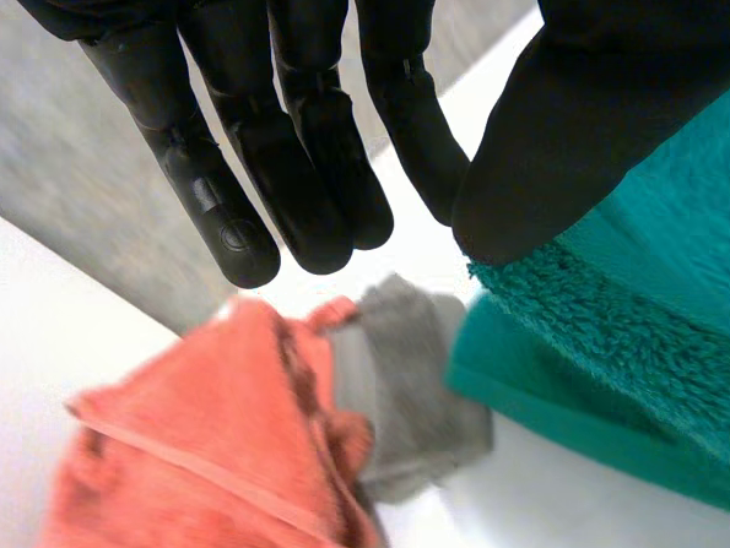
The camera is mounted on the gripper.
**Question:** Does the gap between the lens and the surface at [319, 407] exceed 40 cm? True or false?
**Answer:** False.

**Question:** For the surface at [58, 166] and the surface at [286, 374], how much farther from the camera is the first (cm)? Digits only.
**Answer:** 31.0

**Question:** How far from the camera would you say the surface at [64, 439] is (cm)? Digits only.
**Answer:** 44.4

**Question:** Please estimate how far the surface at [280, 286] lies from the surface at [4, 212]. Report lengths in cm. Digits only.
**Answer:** 34.9

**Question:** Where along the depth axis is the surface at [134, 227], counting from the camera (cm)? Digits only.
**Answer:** 64.0

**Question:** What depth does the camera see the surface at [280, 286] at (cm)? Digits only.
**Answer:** 60.1

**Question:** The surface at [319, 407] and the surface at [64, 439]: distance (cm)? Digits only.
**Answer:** 29.9

